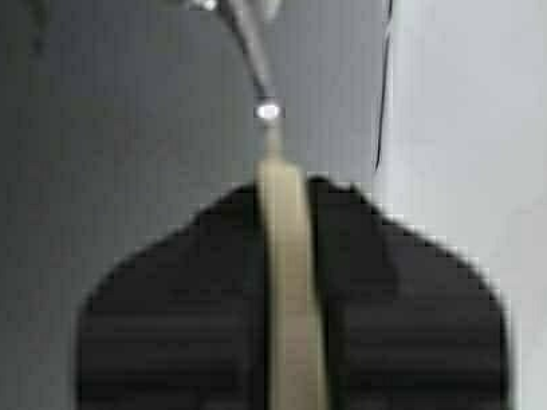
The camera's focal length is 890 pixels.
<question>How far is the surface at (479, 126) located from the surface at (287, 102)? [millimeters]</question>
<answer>about 452 millimetres</answer>
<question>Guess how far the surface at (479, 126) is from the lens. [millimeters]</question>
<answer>about 818 millimetres</answer>
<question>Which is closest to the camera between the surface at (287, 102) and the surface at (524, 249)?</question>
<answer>the surface at (287, 102)</answer>
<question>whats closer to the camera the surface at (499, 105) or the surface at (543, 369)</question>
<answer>the surface at (499, 105)</answer>
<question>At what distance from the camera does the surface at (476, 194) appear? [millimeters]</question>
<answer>about 855 millimetres</answer>
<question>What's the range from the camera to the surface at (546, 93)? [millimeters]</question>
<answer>about 785 millimetres</answer>
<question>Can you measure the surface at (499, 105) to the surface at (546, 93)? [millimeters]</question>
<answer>about 43 millimetres</answer>
